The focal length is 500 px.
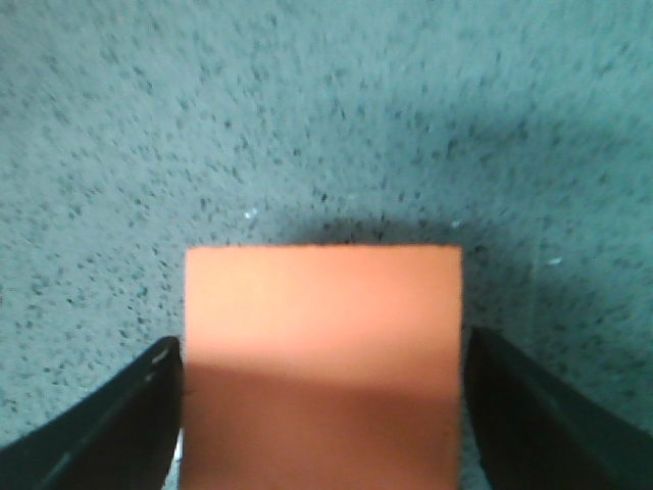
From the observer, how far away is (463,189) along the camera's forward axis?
0.169m

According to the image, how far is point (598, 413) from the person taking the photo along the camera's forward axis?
79 mm

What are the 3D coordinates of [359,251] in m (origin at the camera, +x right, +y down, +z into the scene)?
(0.007, 0.004, 0.098)

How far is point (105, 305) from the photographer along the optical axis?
17.3cm

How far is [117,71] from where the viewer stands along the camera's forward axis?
18.5 cm

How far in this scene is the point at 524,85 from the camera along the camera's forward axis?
172 mm

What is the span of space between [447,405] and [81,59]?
0.175 meters

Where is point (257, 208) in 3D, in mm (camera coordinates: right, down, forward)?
(-23, -8, 173)

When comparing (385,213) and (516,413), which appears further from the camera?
(385,213)

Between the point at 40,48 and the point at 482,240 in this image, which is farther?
the point at 40,48

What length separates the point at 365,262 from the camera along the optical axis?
0.320 feet

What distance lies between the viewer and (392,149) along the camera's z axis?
17.2 centimetres

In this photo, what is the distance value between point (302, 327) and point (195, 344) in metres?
0.021

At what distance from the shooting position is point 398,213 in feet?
0.555

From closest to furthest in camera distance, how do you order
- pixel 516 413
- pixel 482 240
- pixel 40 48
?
pixel 516 413 → pixel 482 240 → pixel 40 48

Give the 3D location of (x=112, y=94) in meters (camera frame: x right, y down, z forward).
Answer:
(-0.076, -0.050, 0.184)

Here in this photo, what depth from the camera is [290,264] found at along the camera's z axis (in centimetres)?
9.9

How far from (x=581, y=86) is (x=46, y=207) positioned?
7.44 inches

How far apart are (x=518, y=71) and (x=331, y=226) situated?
0.083 metres

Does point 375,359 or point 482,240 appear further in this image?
point 482,240

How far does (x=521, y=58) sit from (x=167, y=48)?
0.125 m

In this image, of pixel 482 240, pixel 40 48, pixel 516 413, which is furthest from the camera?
pixel 40 48

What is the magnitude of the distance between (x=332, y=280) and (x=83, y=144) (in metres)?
0.129
